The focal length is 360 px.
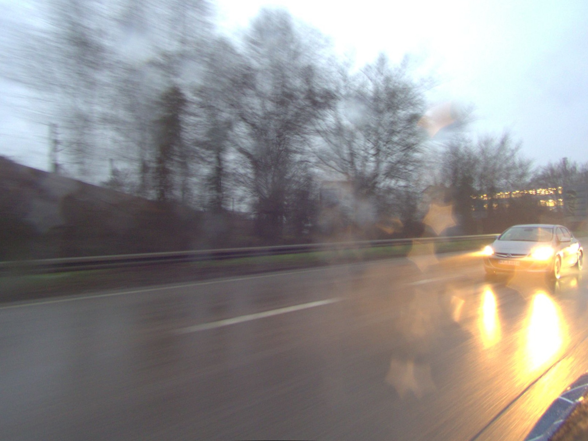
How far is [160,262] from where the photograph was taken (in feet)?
32.0

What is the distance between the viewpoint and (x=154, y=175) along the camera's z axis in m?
12.6

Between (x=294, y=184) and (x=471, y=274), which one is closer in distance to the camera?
(x=471, y=274)

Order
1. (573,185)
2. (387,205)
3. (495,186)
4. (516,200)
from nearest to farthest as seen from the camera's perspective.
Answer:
(387,205)
(495,186)
(516,200)
(573,185)

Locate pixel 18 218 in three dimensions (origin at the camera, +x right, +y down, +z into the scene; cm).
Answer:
(-758, -6, 969)

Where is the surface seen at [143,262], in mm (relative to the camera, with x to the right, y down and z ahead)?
(-3978, 1077, 9480)

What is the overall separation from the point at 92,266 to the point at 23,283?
1378 mm

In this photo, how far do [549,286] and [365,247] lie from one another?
26.2 feet

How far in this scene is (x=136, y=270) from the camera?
10.4m

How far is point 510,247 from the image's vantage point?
10.3 meters

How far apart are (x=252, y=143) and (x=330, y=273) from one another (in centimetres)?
938

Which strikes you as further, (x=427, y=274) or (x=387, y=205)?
(x=387, y=205)

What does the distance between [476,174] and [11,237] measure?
35119mm

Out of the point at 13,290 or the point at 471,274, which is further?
the point at 471,274

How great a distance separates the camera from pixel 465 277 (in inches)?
404

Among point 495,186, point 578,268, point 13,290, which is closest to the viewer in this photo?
point 13,290

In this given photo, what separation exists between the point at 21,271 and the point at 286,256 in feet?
28.0

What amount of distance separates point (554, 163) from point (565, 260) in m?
67.2

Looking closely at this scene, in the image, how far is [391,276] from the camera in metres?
10.3

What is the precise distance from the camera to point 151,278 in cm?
902

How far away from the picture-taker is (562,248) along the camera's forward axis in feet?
33.4

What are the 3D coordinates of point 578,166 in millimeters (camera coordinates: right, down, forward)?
(49326, -9113, 65858)

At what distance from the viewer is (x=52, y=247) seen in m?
10.5
